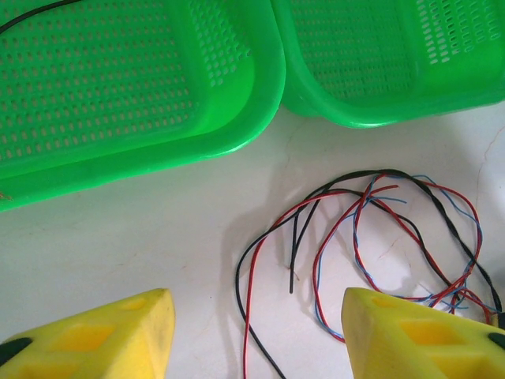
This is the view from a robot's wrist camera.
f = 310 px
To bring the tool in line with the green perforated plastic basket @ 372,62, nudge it right.
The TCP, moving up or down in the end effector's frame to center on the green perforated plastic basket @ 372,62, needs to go 0.049 m up.
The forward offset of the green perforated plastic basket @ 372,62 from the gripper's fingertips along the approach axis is 0.313 m.
